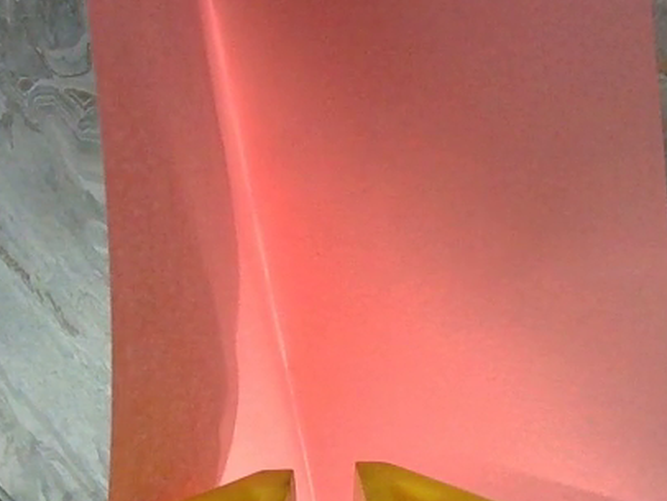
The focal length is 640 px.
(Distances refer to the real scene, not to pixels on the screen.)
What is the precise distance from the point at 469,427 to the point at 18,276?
278mm

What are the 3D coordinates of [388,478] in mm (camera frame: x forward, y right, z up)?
(84, 7, -30)

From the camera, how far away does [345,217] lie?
0.137 m

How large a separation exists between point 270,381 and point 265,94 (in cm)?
7.3

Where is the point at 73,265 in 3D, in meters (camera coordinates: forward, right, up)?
(0.267, -0.110, -0.006)

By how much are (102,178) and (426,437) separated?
0.149 m

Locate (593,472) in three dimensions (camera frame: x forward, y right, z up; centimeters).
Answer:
(11.0, 4.5, -3.8)

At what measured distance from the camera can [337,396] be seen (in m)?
0.155

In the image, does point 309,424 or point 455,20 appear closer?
point 455,20

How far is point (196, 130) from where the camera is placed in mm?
160

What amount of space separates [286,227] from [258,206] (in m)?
0.011

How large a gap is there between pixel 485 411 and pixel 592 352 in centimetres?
2.7

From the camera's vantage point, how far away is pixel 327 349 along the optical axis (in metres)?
0.153

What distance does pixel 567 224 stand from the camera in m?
0.102

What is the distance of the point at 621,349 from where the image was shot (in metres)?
0.101

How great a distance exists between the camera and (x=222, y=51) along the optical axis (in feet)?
0.501

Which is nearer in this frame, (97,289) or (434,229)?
(434,229)

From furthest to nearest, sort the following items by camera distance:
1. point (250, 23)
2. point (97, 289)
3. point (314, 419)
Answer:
point (97, 289), point (314, 419), point (250, 23)

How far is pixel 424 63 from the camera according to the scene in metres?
0.114

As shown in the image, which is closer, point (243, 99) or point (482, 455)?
point (482, 455)

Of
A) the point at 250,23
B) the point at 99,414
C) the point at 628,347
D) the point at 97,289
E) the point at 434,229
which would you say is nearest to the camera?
the point at 628,347

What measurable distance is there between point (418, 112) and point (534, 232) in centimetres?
3.0

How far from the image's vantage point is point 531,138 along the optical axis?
0.103 metres
